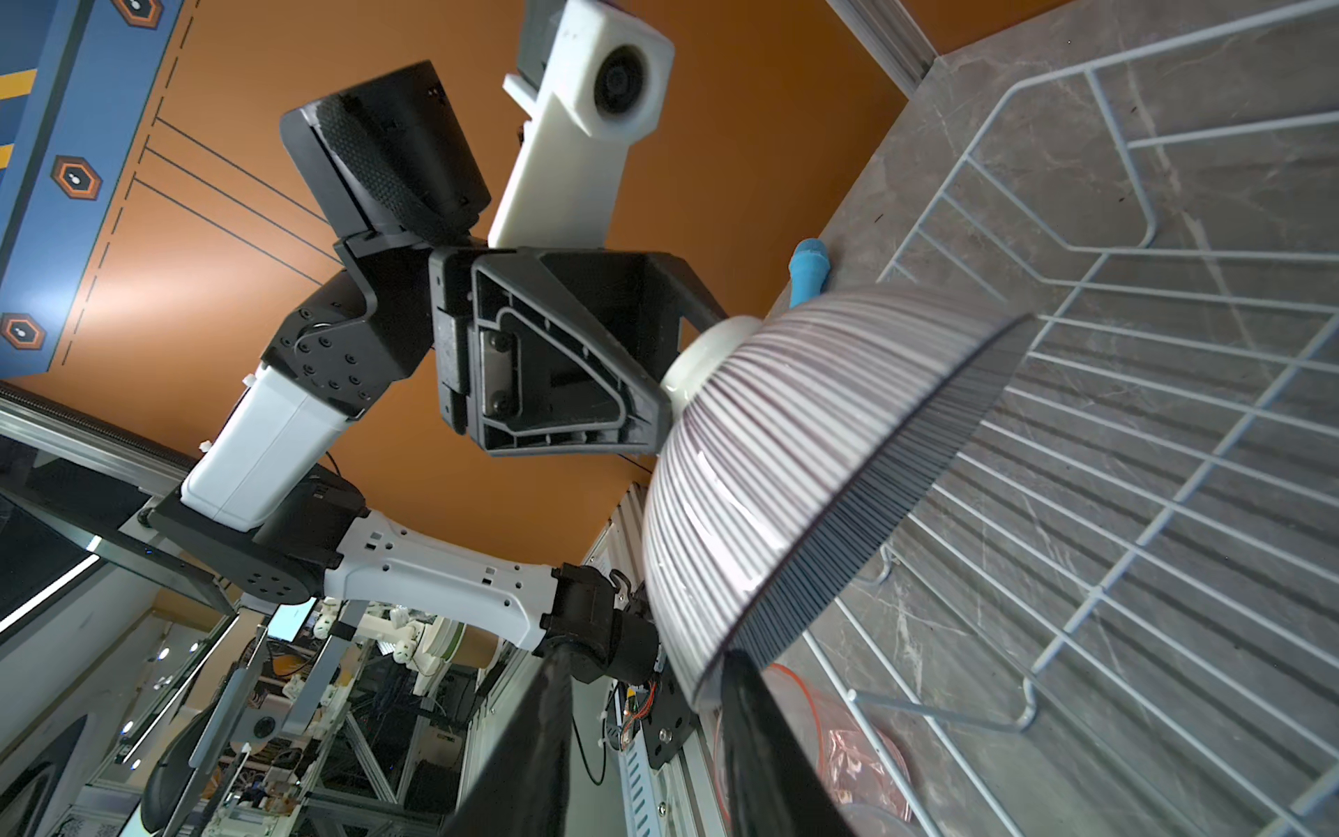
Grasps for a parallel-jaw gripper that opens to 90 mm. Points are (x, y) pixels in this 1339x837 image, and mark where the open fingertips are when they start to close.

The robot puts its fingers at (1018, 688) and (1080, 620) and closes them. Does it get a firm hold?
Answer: Yes

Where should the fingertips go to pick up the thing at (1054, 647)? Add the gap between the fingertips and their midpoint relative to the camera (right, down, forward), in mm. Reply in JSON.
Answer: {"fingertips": [[1014, 684], [1075, 617]], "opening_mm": 46, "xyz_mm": [206, 122, 248]}

